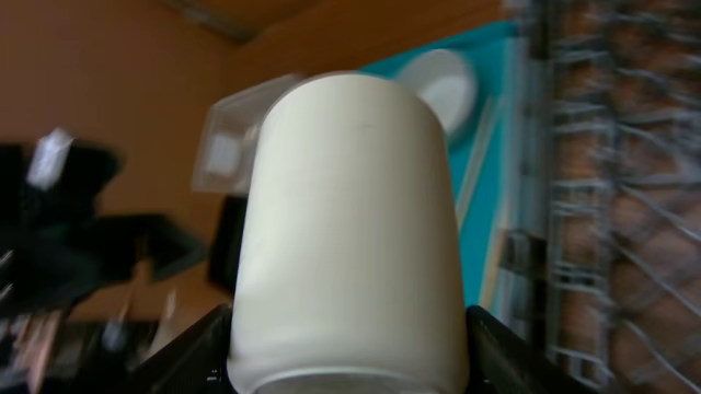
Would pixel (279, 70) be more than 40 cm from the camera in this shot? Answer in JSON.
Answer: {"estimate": true}
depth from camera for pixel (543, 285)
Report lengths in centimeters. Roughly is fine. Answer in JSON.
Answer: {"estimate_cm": 30}
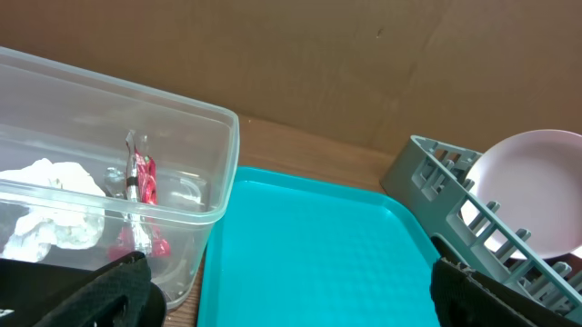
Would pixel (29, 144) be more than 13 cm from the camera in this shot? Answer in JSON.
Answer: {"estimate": true}
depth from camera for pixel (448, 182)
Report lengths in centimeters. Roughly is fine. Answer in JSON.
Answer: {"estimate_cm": 41}
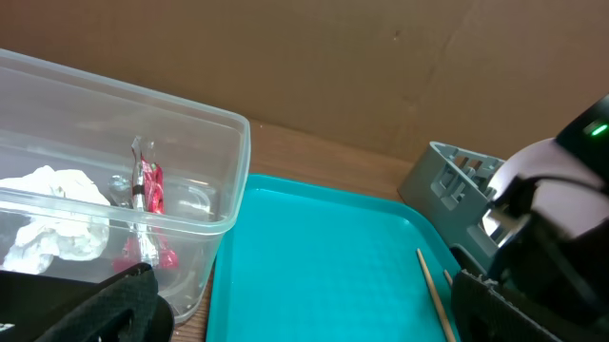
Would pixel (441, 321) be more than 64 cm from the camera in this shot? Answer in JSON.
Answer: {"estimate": false}
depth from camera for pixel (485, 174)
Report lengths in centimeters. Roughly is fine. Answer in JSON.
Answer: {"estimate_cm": 57}
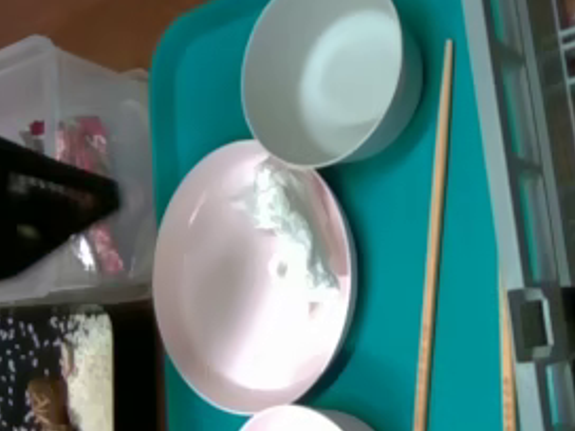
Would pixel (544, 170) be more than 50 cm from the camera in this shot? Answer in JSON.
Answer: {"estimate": false}
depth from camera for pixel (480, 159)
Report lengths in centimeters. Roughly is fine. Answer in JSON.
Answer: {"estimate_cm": 38}
